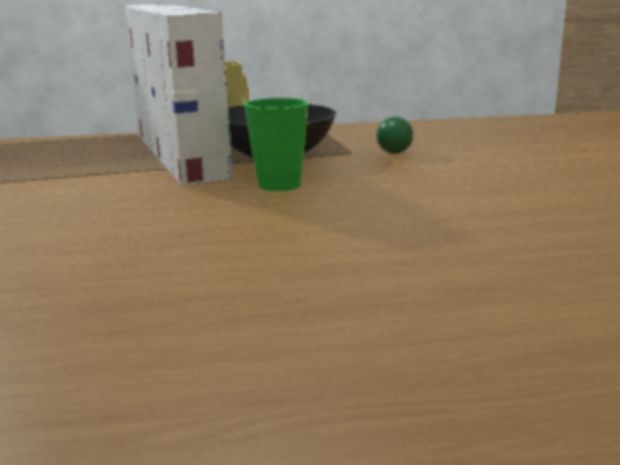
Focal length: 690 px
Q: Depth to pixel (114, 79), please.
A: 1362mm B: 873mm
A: A: 1362mm
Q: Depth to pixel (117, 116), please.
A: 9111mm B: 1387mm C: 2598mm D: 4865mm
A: B: 1387mm
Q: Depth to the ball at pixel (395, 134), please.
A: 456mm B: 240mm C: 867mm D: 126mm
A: C: 867mm
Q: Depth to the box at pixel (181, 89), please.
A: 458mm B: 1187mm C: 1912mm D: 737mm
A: D: 737mm
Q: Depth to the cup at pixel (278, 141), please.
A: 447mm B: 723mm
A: B: 723mm
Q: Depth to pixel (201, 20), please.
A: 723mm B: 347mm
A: A: 723mm
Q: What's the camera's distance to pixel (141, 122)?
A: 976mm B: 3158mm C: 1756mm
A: A: 976mm
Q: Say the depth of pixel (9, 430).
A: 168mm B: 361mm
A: B: 361mm
